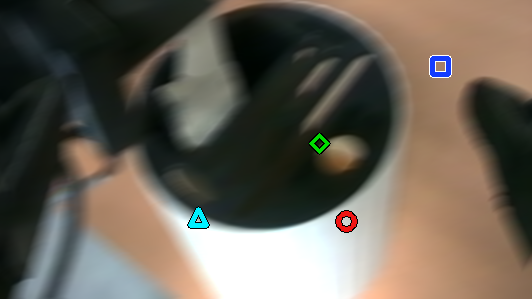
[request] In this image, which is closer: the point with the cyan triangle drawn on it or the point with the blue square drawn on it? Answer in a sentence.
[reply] Between the point with the cyan triangle drawn on it and the point with the blue square drawn on it, the one more in the foreground is the point with the cyan triangle drawn on it.
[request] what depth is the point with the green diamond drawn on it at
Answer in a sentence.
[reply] Seen from the camera, the point with the green diamond drawn on it lies at a depth of 26.7 cm.
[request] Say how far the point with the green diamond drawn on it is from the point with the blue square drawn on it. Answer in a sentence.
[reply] The estimated distance from the point with the blue square drawn on it to the point with the green diamond drawn on it is 30.1 cm.
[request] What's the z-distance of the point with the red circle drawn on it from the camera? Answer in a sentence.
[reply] The depth of the point with the red circle drawn on it is 26.8 cm.
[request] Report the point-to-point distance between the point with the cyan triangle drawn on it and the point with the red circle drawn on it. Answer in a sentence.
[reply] A string stretched from the point with the cyan triangle drawn on it to the point with the red circle drawn on it would measure 7.3 cm.
